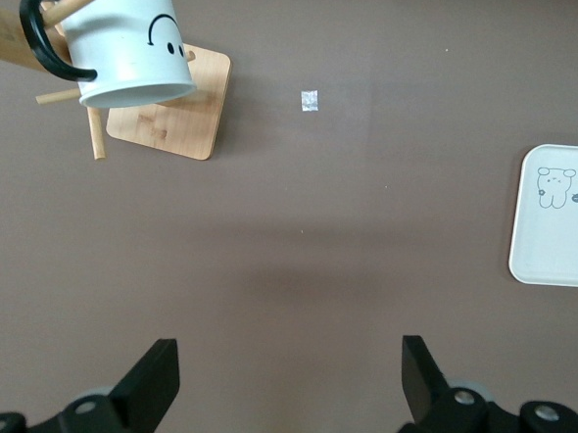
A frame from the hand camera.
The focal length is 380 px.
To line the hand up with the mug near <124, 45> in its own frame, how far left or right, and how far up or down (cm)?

The gripper should go 13.5 centimetres left and 16.9 centimetres up.

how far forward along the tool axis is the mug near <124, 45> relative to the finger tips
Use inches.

Roughly 5.3 inches ahead of the tips.

